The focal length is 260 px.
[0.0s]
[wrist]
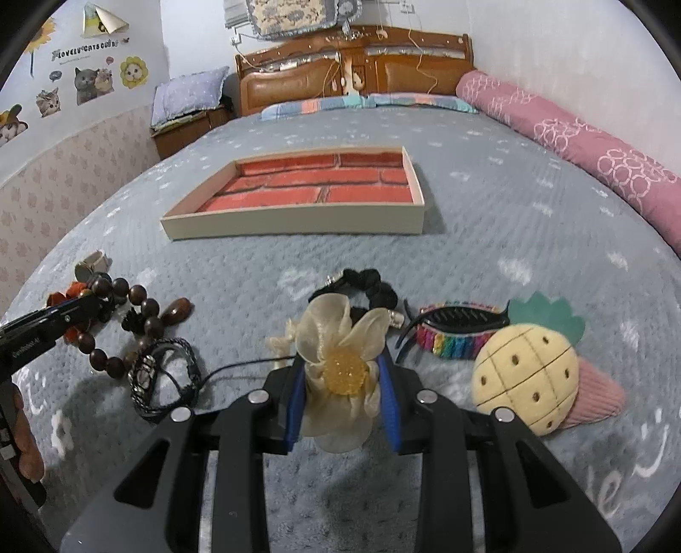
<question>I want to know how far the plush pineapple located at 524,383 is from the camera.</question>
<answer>3.6 inches or so.</answer>
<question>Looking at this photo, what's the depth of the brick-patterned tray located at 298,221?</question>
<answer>10.6 inches from the camera.</answer>
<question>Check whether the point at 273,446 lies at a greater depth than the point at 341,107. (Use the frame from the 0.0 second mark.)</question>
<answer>no</answer>
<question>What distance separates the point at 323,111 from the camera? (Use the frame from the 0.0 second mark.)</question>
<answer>Somewhere near 48.0 inches.</answer>
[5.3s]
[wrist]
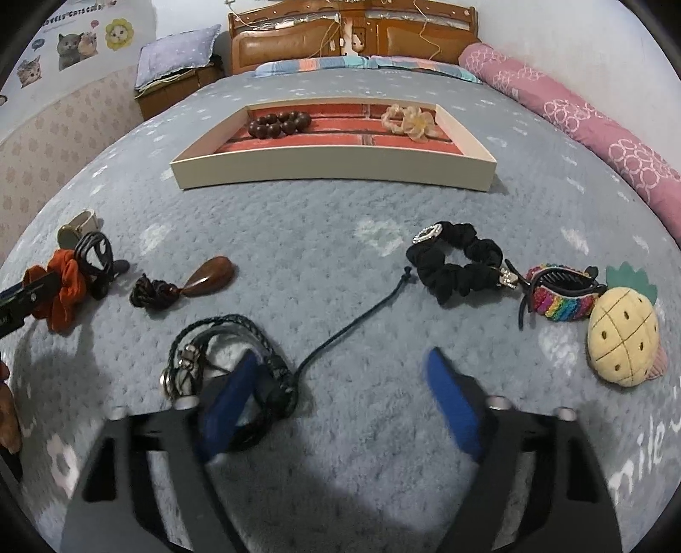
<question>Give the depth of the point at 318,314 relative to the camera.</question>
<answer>Its depth is about 5.6 inches.</answer>
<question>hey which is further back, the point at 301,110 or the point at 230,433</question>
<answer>The point at 301,110.</answer>
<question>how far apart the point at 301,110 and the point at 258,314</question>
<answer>That's roughly 15.0 inches.</answer>
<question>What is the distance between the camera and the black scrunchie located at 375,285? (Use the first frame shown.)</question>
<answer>The camera is 7.6 inches from the black scrunchie located at 375,285.</answer>
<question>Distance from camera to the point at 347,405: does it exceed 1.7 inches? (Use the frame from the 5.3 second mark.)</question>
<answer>yes</answer>
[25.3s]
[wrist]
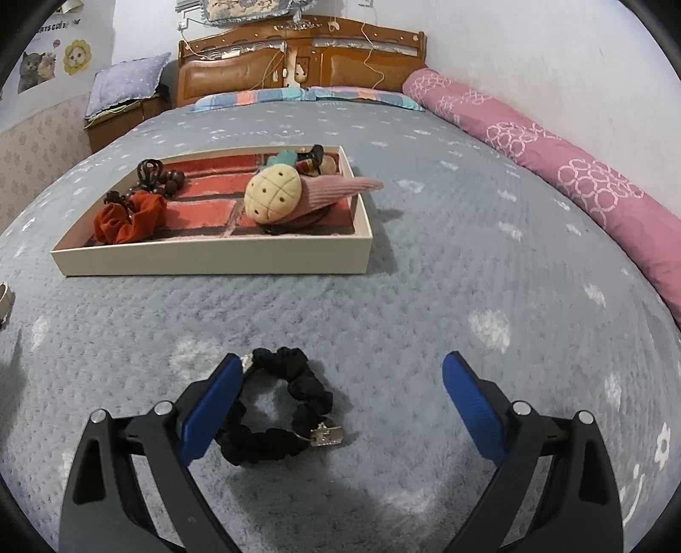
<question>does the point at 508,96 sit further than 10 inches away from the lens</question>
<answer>yes</answer>
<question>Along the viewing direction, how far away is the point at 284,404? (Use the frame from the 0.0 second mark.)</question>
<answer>2.9 inches, roughly.</answer>
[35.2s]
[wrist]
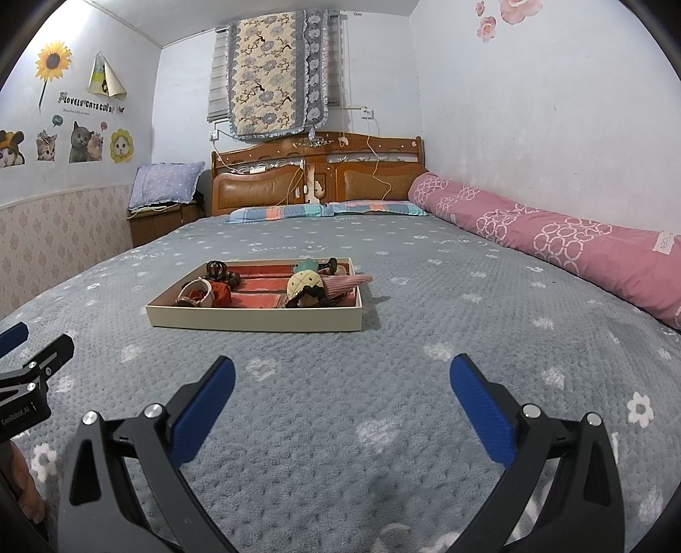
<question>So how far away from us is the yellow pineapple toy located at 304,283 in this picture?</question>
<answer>15.1 inches from the camera.</answer>
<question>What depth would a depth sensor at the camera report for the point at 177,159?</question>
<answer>It's about 73.9 inches away.</answer>
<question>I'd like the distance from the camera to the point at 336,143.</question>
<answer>Estimated at 76.0 inches.</answer>
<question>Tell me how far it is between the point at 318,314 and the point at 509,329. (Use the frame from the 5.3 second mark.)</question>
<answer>It's about 4.4 inches.</answer>
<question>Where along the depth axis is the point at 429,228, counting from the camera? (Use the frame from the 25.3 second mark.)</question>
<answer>Around 10.0 inches.</answer>
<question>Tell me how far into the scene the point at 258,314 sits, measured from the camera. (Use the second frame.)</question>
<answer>It's 5.6 inches away.</answer>
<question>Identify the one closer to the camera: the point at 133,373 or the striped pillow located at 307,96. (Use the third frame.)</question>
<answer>the point at 133,373</answer>
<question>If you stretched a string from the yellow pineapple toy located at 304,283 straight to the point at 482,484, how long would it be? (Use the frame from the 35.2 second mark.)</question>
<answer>Around 13.1 inches, point to point.</answer>
